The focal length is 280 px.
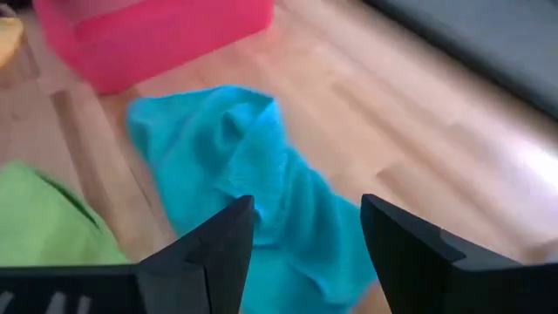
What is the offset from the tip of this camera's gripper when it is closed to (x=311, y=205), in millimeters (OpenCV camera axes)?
(13, 19, 119)

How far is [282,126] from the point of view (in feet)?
0.93

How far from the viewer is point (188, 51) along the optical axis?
337mm

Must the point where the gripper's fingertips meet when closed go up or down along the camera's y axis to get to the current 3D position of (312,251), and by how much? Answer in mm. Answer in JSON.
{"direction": "down", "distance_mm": 52}

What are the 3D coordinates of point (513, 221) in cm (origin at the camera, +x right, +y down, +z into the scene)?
(19.3, 5.3, 23.5)

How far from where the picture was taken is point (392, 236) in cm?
8.1

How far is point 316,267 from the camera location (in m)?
0.21

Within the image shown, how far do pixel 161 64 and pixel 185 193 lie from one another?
17.1 centimetres

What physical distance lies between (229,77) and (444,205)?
0.25 metres

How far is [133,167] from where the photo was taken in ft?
0.86

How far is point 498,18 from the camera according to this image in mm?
375

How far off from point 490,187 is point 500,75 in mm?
159

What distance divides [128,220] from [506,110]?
38.8 centimetres

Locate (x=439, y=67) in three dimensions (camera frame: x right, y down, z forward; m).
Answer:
(0.188, -0.108, 0.336)

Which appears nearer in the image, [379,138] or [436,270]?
[436,270]

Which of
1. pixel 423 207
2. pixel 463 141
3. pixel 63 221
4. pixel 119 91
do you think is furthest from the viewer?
pixel 119 91

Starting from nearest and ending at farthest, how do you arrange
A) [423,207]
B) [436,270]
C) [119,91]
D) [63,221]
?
[436,270] < [63,221] < [423,207] < [119,91]

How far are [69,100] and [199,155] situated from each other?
6.89 inches

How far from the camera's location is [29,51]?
0.36 metres

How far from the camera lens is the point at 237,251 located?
80 millimetres

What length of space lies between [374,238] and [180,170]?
0.672ft

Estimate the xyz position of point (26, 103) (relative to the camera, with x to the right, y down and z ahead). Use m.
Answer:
(-0.281, -0.060, 0.308)

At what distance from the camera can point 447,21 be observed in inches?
14.91

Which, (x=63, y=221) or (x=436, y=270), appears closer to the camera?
(x=436, y=270)

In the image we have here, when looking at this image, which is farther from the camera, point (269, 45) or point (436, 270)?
point (269, 45)

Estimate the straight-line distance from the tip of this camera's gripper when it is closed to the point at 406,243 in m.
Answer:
0.04

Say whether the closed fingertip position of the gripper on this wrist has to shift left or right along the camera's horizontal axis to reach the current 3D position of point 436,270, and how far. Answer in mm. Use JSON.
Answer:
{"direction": "right", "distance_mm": 24}
